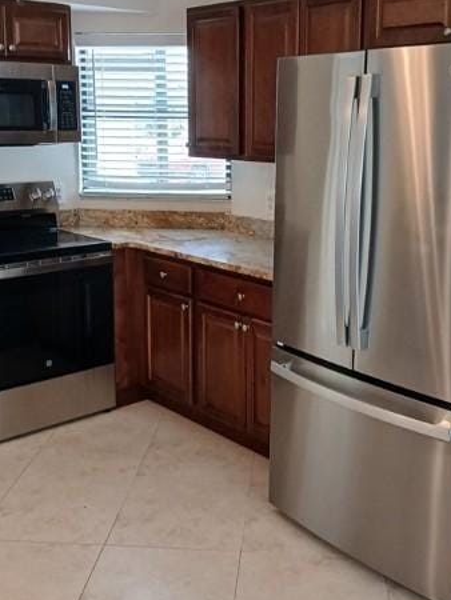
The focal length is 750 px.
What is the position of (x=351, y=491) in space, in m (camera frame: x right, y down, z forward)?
(0.45, 0.67, 2.68)

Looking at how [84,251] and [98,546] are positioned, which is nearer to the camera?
[98,546]

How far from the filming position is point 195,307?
146 inches

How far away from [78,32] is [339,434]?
2.94 metres

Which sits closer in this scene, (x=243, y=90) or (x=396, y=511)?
(x=396, y=511)

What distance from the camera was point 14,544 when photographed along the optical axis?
114 inches

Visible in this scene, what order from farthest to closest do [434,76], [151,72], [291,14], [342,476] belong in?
[151,72]
[291,14]
[342,476]
[434,76]

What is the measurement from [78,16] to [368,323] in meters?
2.85

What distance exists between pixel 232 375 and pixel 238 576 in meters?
1.08

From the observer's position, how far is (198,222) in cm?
443

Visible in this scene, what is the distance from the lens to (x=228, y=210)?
4.40 metres

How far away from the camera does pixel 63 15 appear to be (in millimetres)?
3905

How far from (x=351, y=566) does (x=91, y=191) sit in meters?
2.77

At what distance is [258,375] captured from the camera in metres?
3.45

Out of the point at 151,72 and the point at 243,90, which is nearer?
the point at 243,90

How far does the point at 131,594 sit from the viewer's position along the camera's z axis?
2.60 meters

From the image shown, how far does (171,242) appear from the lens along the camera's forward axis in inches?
157

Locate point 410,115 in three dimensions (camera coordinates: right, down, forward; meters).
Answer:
(0.57, -0.57, 2.25)

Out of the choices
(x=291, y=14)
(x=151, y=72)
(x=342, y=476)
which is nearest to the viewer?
(x=342, y=476)

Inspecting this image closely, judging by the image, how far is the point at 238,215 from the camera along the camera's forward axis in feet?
14.3

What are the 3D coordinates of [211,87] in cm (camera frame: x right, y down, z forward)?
(-7, -112, 384)

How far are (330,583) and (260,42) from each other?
242cm

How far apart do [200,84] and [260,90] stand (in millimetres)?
452
